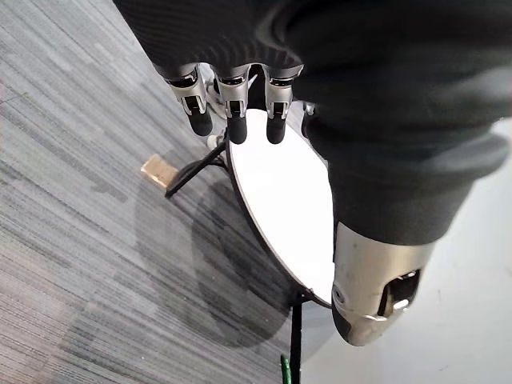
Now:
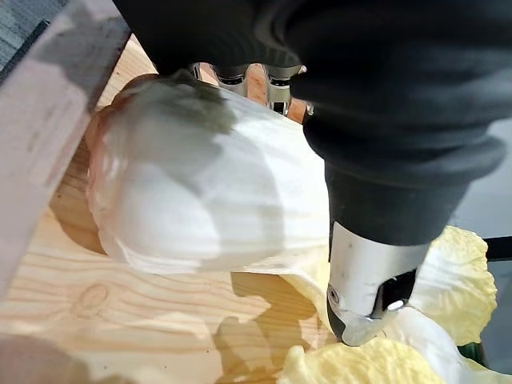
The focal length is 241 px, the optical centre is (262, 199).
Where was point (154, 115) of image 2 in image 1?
out of view
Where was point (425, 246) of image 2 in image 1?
on the gripper
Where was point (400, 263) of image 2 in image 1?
on the gripper
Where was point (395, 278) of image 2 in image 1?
on the gripper
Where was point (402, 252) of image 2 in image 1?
on the gripper
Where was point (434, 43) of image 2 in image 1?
on the gripper
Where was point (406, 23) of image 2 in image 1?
on the gripper
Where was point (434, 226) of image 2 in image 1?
on the gripper
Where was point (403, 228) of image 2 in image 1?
on the gripper
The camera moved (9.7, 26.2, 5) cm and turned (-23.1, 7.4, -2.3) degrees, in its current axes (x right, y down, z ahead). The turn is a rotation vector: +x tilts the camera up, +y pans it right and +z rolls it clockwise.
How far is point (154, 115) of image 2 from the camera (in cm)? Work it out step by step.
Match in image 1: out of view, so can't triangulate
Estimated depth: about 8.6 cm
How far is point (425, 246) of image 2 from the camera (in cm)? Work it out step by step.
Match in image 1: it moves with the camera, so can't triangulate
Estimated depth: about 7.4 cm
